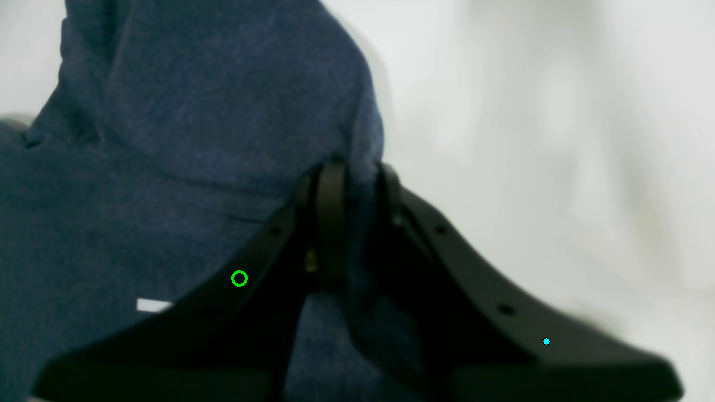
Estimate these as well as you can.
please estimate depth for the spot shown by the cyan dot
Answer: Roughly 0.050 m from the viewpoint.
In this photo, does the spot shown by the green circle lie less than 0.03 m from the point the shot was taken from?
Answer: Nope.
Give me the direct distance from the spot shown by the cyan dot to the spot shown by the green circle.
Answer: roughly 0.061 m
